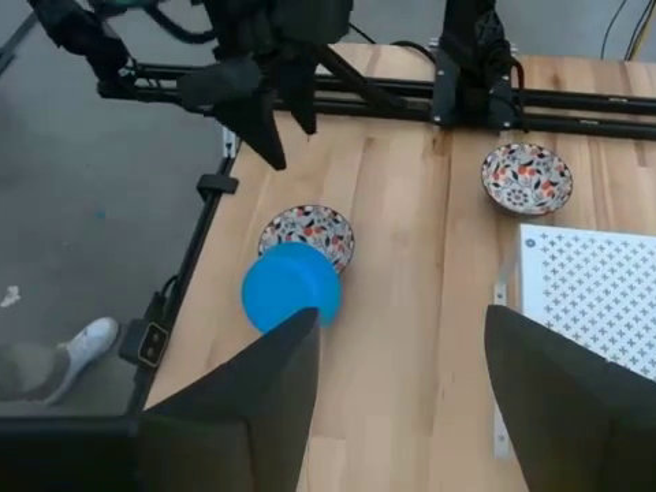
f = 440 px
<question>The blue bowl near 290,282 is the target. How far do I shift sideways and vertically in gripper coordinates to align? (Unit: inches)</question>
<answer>Left: 3.6 in / down: 5.9 in</answer>
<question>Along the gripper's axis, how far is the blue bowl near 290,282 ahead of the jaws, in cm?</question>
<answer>35.0 cm</answer>
